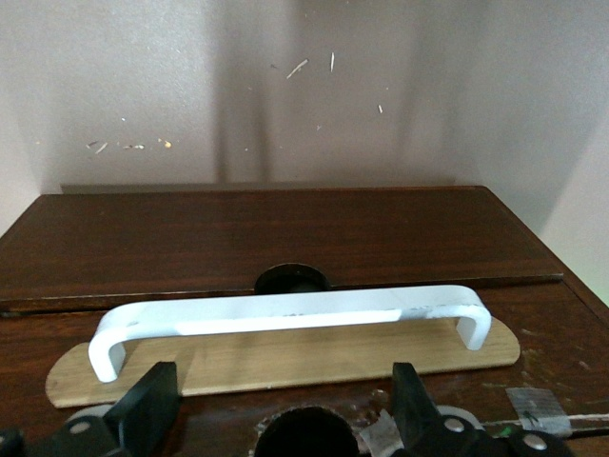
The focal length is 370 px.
From where this photo was taken, how far away is pixel <97, 435>?

The distance between the camera and pixel <97, 435> comes out to 4.0 inches.

how about pixel <542, 429>, is it farther than 2.4 inches from the camera
True or false?

True.

Do you think pixel <275, 142> or pixel <242, 279> is closer to the camera?

Looking at pixel <275, 142> and pixel <242, 279>, the camera sits closer to pixel <242, 279>.

